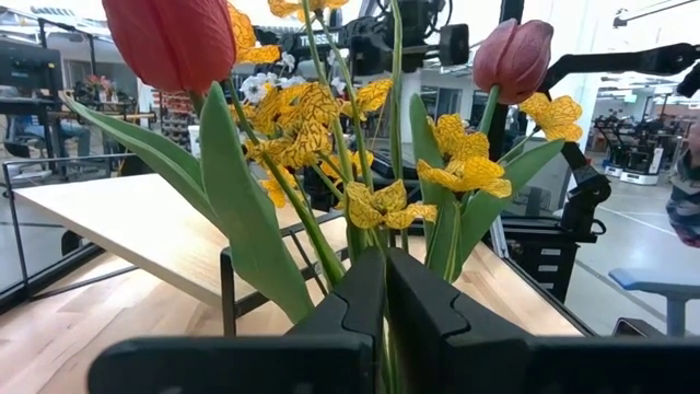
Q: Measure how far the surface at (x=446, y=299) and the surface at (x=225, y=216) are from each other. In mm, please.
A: Approximately 65 mm.
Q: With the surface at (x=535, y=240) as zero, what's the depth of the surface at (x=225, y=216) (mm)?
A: Approximately -741 mm.
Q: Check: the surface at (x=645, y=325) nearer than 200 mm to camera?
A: No.
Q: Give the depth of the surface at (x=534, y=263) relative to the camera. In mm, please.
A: Approximately 855 mm.
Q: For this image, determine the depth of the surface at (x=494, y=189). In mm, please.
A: Approximately 136 mm.
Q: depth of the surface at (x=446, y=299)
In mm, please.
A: Approximately 70 mm.
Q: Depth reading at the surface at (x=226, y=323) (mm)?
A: Approximately 220 mm.
